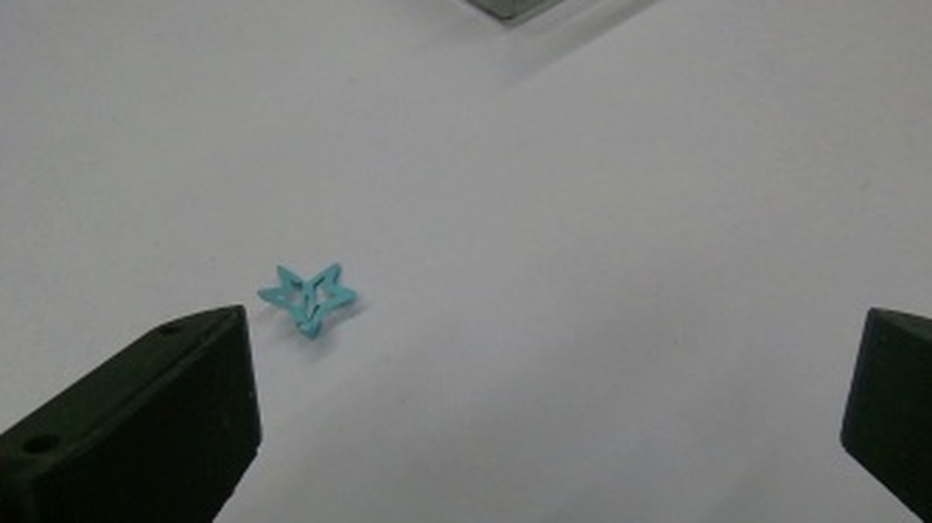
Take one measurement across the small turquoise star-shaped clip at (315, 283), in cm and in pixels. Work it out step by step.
Actual span ≈ 2.0 cm
Edge pixels: (289, 314), (333, 263)
Span in pixels = √((333 - 289)² + (314 - 263)²) = 67 px
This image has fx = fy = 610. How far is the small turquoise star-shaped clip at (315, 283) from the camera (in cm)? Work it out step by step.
Depth = focal length · actual span / span in pixels = 610 · 2.0 / 67 = 18.2 cm
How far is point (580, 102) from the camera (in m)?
0.217
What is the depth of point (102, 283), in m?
0.195
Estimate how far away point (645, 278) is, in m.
0.175
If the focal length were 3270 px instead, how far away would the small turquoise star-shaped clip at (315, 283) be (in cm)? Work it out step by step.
Depth = focal length · actual span / span in pixels = 3270 · 2.0 / 67 = 97.6 cm
